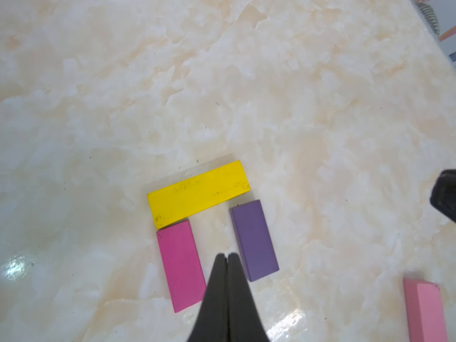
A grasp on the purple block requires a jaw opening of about 3.0 centimeters.
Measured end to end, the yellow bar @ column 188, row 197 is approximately 8.8 centimeters.
